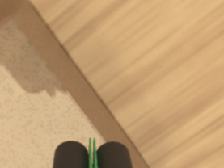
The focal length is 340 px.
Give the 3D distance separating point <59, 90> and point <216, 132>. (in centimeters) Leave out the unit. 10.5
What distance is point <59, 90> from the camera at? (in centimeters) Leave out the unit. 13.0
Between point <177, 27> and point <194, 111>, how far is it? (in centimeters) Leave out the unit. 4.8
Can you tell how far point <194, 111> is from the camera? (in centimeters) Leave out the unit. 19.2
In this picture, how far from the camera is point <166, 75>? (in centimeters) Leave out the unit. 18.2
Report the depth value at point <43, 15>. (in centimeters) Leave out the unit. 16.4
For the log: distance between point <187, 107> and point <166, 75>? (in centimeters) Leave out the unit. 2.3
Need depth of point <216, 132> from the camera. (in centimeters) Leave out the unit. 19.8
